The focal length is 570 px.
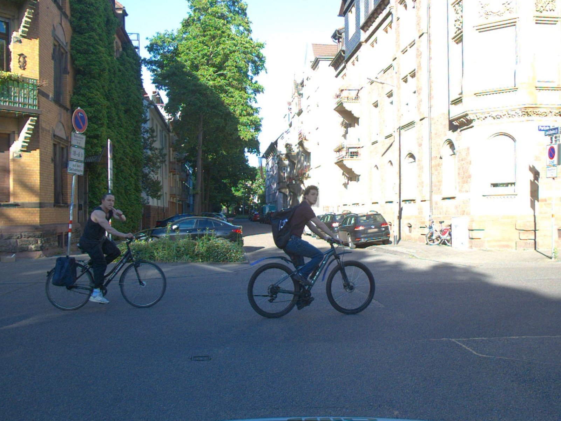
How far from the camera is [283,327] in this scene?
24.3ft

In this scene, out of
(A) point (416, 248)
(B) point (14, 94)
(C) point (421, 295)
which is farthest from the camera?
(A) point (416, 248)

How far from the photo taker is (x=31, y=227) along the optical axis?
18.3m

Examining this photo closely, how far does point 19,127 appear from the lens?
58.8 ft

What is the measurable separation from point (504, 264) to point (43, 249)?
14012 mm

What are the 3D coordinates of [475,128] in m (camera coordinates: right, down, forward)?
(7.06, -2.82, 20.21)

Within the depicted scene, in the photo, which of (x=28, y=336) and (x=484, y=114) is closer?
(x=28, y=336)

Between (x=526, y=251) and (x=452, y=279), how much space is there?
25.9 ft

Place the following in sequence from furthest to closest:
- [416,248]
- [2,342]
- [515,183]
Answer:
1. [416,248]
2. [515,183]
3. [2,342]

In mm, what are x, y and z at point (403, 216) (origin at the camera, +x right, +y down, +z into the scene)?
(6023, 285, 27560)

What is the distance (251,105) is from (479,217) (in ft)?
80.3

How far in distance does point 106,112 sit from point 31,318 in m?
20.1

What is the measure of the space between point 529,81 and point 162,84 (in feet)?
113

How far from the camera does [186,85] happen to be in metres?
37.5

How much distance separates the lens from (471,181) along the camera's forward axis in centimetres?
2067

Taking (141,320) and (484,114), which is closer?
(141,320)

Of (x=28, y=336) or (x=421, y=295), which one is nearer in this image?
(x=28, y=336)

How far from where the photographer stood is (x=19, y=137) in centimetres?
1796

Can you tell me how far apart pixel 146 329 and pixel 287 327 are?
178 cm

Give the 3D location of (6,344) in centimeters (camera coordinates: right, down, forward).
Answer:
(-314, 146, 662)

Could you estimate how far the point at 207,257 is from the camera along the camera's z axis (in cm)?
1825

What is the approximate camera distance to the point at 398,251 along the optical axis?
2102 cm

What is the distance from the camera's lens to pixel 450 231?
71.2 ft
